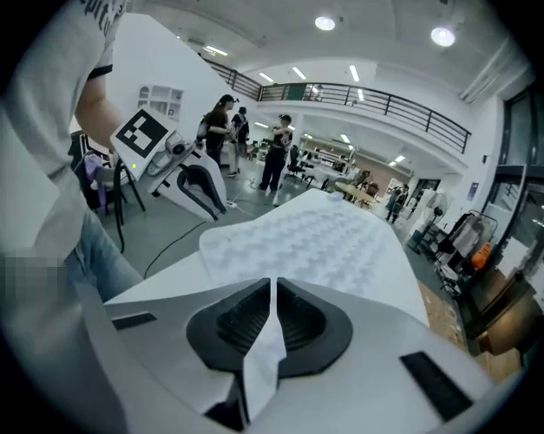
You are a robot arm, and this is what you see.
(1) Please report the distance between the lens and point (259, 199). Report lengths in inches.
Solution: 92.6 inches
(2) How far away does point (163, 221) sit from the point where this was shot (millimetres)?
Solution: 1291 millimetres
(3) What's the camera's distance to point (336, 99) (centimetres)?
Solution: 316.4 centimetres
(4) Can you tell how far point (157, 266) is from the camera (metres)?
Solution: 0.858 metres
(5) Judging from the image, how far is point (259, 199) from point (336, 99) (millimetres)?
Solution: 4382 millimetres
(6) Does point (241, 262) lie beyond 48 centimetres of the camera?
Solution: No
